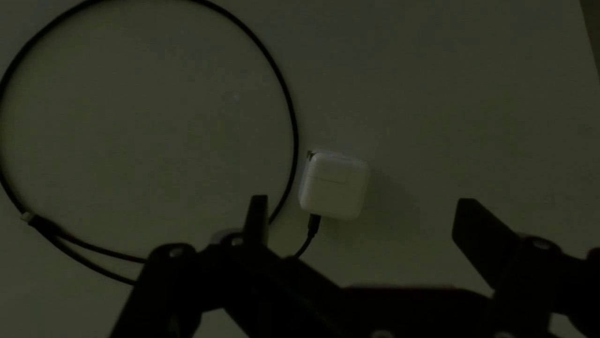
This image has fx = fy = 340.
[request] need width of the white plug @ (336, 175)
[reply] 4.7 cm
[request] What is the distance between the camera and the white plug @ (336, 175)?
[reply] Roughly 24.6 cm.
